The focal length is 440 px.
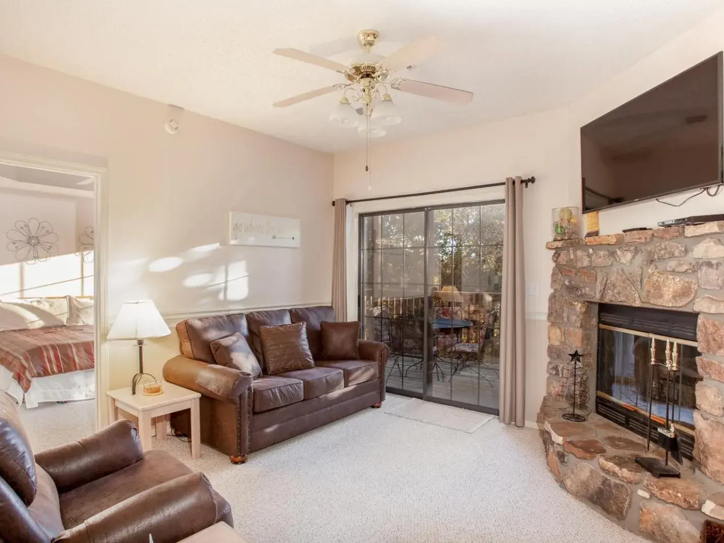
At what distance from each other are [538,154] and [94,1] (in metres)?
3.42

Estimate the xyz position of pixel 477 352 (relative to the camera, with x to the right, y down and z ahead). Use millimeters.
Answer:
(1150, 814, 4469)

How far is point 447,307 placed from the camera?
4.62m

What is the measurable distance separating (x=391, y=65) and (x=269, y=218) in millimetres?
2685

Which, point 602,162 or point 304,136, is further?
point 304,136

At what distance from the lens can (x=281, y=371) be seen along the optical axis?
12.6 ft

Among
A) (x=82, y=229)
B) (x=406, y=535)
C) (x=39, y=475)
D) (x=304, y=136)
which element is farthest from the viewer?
(x=82, y=229)

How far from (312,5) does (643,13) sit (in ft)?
5.81

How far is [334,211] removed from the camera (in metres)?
5.35

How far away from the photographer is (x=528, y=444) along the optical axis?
3581mm

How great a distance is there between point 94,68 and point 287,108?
1419mm

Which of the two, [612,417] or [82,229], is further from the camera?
[82,229]

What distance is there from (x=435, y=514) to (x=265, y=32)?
293 centimetres

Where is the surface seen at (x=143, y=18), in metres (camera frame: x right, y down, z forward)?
(-1.20, -1.38, 2.40)

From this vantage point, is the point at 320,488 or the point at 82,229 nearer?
the point at 320,488

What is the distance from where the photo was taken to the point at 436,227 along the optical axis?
468 cm

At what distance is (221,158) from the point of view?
4.17 meters

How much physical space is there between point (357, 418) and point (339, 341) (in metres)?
0.76

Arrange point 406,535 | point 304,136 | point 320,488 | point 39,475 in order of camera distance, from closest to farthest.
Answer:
1. point 39,475
2. point 406,535
3. point 320,488
4. point 304,136

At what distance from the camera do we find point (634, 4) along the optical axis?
7.65ft

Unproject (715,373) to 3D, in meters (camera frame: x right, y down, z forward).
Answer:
(1.74, 0.50, 2.24)

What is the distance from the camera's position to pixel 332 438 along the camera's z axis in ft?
11.8

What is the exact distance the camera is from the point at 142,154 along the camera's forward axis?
3.58 metres
